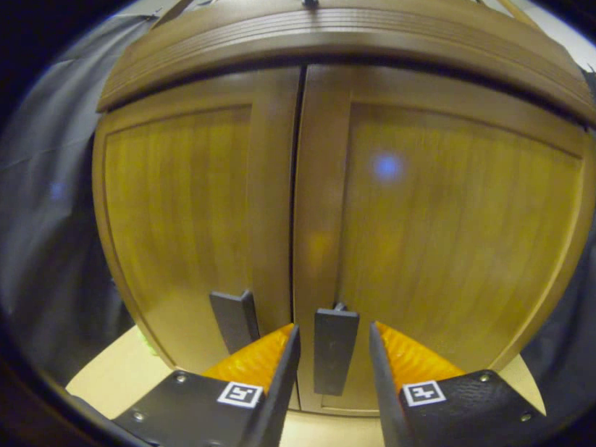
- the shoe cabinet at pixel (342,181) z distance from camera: 14.6 cm.
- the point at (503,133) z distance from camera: 10.2 cm.
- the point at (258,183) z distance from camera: 16.1 cm.
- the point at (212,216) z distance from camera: 18.0 cm.
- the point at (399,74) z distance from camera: 11.1 cm.
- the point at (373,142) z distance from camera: 13.2 cm.
